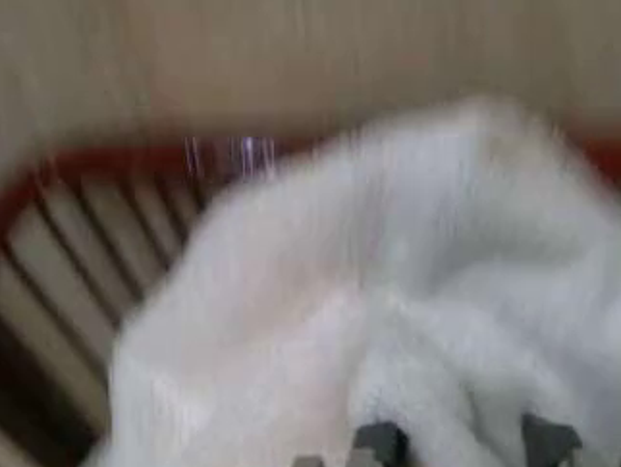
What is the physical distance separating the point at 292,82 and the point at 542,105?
0.101 metres

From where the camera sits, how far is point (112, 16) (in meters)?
0.256

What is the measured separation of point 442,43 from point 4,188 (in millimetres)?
193

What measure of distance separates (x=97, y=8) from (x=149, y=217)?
0.244 ft

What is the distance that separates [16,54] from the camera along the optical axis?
0.278 metres

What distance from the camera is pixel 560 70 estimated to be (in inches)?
8.92

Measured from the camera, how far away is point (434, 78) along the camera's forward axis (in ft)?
0.791

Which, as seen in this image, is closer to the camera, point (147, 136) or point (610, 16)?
point (610, 16)

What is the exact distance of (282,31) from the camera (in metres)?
0.244

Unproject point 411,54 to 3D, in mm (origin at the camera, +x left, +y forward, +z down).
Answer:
(-40, 237, -52)

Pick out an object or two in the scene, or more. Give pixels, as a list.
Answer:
- white towel (429, 327)

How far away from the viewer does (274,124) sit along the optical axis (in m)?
0.271

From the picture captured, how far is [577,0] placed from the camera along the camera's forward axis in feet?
0.688

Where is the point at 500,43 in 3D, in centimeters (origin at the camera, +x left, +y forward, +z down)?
(-7.2, 22.6, -5.4)

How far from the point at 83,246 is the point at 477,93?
0.637 ft

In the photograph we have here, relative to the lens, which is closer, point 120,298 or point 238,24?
point 238,24

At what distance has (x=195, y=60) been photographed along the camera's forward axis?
0.855ft
